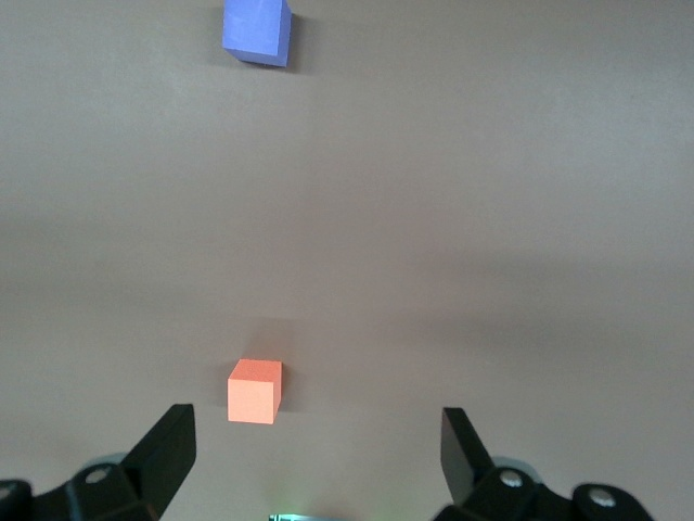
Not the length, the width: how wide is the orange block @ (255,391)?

0.07 m

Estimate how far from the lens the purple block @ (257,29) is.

0.44 m

